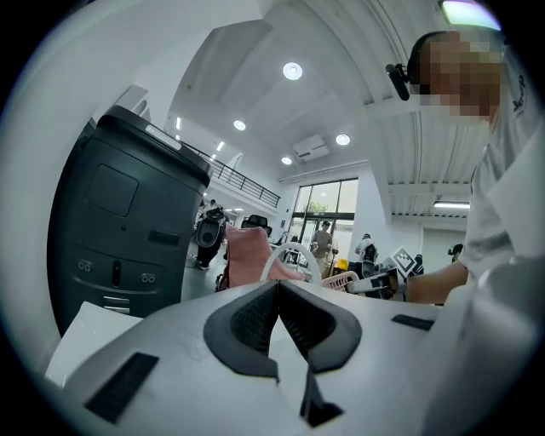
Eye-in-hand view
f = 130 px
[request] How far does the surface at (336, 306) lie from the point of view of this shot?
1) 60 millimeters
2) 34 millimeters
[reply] 1
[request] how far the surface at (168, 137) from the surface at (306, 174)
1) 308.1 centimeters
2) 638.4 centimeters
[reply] 2
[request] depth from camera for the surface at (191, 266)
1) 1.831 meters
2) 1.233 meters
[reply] 1
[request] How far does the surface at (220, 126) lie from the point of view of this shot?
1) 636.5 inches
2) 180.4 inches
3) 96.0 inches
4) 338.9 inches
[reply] 2
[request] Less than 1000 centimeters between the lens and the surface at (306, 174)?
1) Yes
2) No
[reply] 1
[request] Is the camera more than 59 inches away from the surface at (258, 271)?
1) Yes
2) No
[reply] 2
